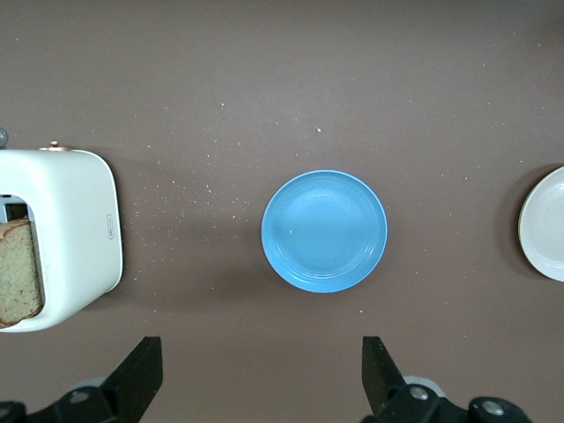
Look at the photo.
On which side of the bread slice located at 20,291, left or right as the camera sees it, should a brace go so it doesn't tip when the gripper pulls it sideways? right
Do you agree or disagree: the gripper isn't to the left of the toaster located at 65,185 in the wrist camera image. agree
